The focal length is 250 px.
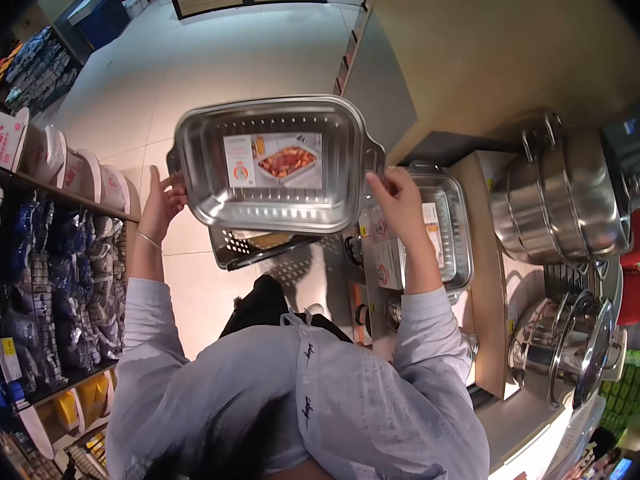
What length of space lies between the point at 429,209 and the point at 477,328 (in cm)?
39.2

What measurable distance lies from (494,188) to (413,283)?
1.222 feet

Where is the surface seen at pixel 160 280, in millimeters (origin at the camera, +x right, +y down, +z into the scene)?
(-265, 66, 345)

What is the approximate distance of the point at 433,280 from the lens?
12.96 inches

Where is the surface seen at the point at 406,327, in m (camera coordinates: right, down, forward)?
(0.136, 0.137, 0.355)

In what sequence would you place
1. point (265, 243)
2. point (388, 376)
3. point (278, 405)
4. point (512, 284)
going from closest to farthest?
point (278, 405) < point (388, 376) < point (512, 284) < point (265, 243)

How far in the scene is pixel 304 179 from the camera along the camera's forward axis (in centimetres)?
42.8

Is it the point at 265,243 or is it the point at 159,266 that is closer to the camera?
the point at 159,266

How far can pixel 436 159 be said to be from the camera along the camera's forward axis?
572 mm

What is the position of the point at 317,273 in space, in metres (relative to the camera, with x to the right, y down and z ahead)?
(-0.013, 0.191, 1.389)

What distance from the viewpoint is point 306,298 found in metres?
1.365

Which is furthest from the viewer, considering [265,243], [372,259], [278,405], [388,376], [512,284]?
[265,243]

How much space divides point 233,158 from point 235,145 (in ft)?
0.085

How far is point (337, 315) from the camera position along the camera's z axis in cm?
136.8

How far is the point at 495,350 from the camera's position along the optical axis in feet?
1.692

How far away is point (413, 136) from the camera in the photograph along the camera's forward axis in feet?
1.611

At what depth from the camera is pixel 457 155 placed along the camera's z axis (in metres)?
0.555

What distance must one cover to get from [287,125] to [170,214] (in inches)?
10.15

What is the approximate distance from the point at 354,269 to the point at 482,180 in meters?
0.956

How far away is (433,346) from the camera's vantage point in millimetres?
319

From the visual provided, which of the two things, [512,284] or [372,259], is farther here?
[372,259]

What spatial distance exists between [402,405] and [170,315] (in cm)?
37.7
